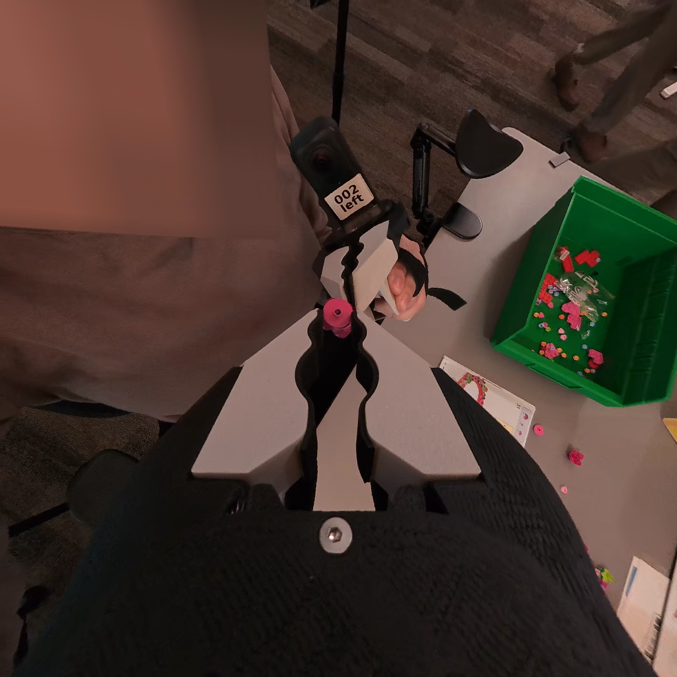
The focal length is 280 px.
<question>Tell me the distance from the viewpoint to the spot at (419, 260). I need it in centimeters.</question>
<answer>23.1</answer>
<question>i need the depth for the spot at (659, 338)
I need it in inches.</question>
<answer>16.4</answer>
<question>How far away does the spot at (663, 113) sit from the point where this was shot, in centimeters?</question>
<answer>173.9</answer>
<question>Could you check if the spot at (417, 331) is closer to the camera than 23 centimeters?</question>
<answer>no</answer>
